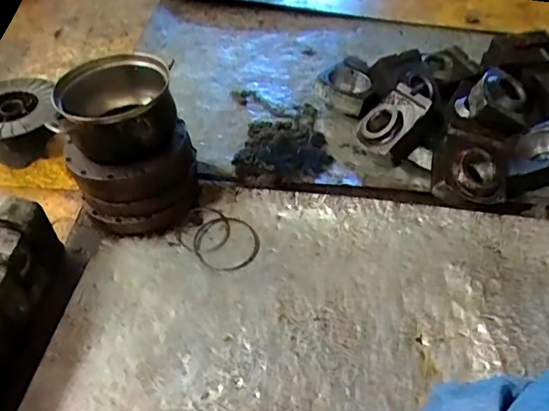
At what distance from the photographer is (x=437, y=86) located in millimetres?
1198

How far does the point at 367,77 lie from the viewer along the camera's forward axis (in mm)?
1300

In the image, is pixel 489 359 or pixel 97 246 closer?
pixel 489 359

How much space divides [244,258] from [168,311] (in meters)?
0.175

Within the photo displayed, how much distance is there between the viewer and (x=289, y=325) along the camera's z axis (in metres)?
0.944

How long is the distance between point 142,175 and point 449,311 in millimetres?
629

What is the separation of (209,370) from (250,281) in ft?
0.598

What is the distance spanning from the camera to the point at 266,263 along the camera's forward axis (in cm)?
101.1

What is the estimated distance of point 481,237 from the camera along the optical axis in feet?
3.299

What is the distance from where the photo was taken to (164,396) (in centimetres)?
86.3

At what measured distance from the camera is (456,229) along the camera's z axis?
1.019m

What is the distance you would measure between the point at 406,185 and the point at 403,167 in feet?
0.132

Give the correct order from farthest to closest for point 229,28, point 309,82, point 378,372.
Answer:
point 229,28, point 309,82, point 378,372

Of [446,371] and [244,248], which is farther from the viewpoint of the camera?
[244,248]

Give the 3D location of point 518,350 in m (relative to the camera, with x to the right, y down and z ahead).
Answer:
(0.417, 0.248, 0.895)

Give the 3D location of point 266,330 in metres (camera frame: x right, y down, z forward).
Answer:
(-0.015, 0.224, 0.938)

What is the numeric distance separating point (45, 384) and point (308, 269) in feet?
1.627

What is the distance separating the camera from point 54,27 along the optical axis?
190.3 centimetres

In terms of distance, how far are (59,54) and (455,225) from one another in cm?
142.4

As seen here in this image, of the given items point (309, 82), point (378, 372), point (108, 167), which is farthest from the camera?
point (309, 82)

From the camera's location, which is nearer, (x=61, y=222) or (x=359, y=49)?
(x=61, y=222)

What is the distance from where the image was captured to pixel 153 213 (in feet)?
3.447

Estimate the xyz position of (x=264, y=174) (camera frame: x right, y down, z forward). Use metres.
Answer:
(-0.021, -0.068, 1.151)
